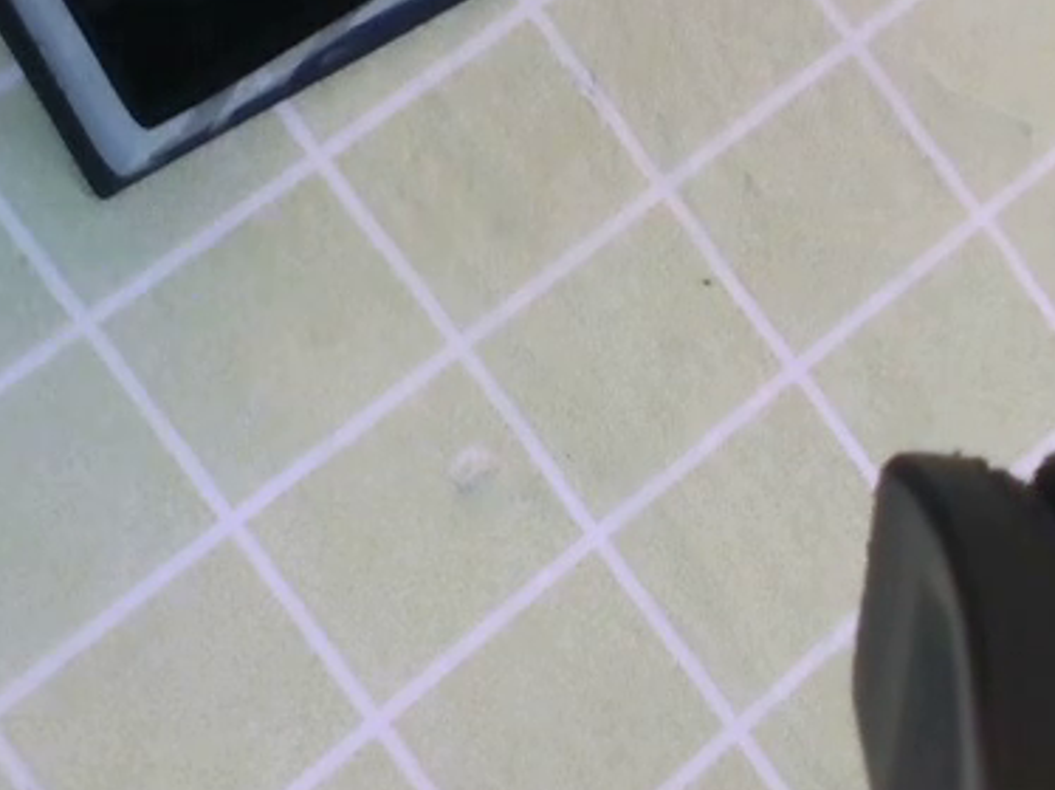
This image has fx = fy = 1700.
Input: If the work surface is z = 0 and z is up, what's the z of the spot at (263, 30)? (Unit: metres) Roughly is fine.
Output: 0.04m
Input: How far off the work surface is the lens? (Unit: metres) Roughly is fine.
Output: 0.27m
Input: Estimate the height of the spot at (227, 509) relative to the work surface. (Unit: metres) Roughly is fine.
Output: 0.00m
